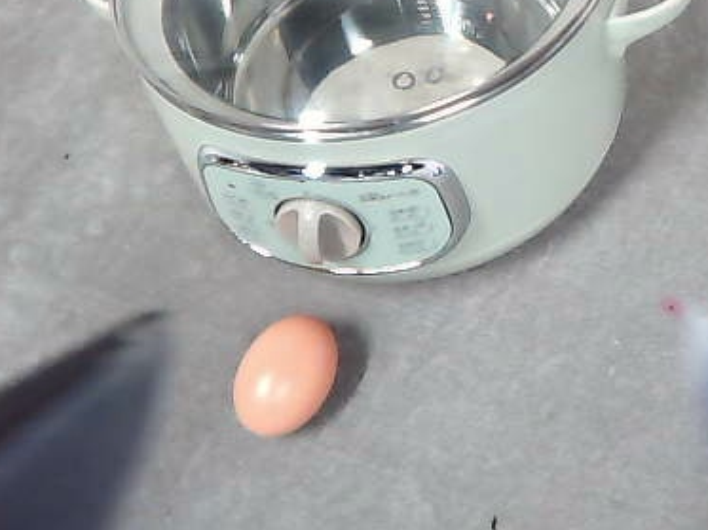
Relative to the gripper, the egg at column 285, row 375 is on the left.
Measured sideways from the fingers, the position of the pot at column 397, row 160 is 2.0 cm to the left.
In the gripper frame, the egg at column 285, row 375's up/down displacement from the approach line is 15.5 cm down.
To be level with the pot at column 397, row 160, the gripper must still advance 20.7 cm.
